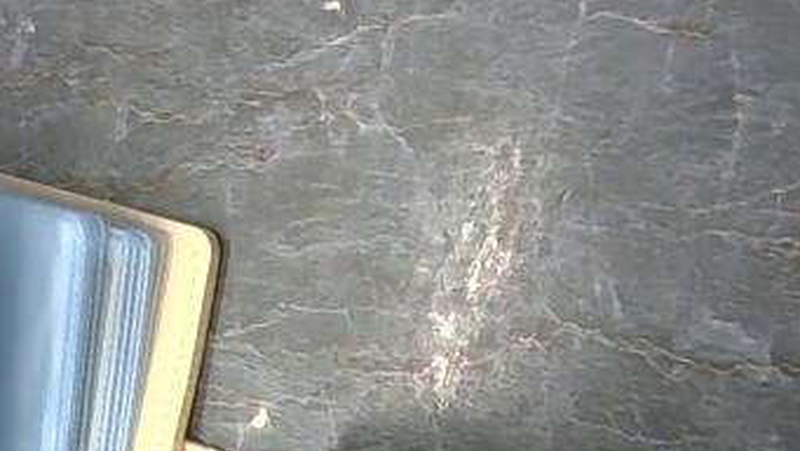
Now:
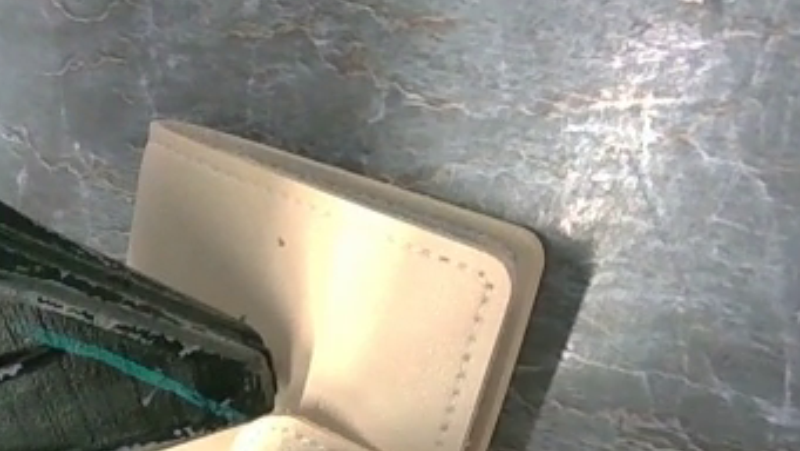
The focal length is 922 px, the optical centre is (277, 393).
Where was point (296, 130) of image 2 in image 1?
[61, 157]
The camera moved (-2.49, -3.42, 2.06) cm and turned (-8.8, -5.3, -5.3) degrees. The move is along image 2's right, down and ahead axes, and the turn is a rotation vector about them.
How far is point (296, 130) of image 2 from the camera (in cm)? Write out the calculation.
Same point in image 1: (61, 157)
Lens distortion: small
With the camera's turn undone = (61, 157) rotated by (8.8, 5.3, 5.3) degrees = (170, -12)
Disparity in y = -12 - 130 = -142 px
Pixels from centre = -12 - 393 = -405 px
Depth = (focal length · move down - pixels from centre · move ahead) / disparity = (922 · (-3.42) - (-405) · 2.06) / (-142) = (-3153.24 - (-834.3)) / (-142) = -2318.94 / (-142) = 16.3 cm
